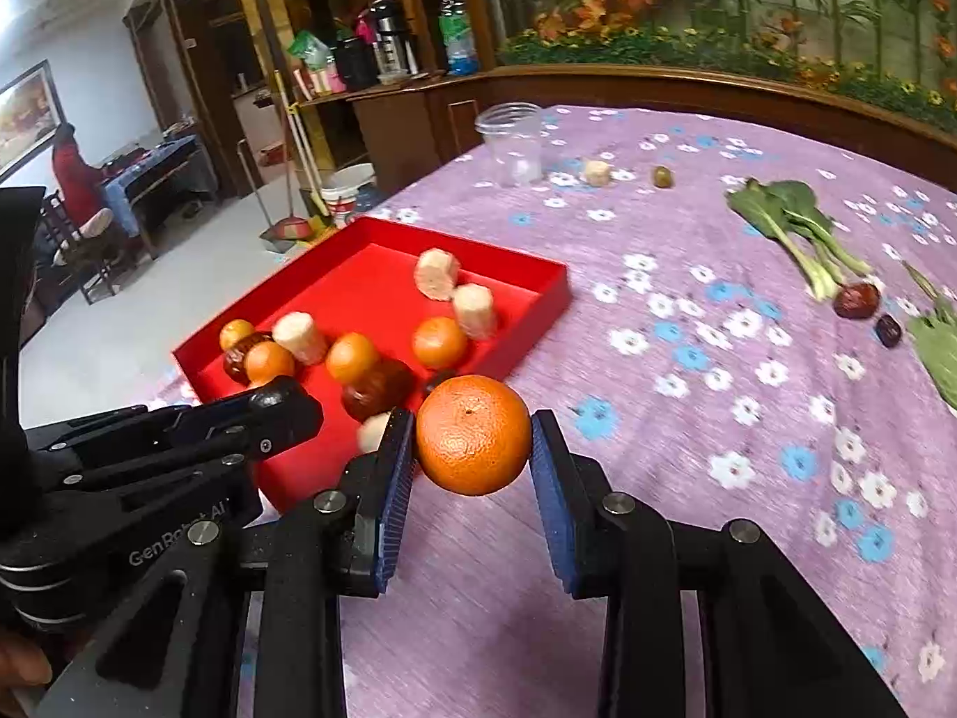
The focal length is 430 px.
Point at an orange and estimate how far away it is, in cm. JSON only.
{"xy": [472, 424], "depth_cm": 10.8}
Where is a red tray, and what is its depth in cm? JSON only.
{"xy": [352, 279], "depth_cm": 38.9}
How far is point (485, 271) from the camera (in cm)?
34.5
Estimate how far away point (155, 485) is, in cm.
8.1
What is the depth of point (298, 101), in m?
1.818
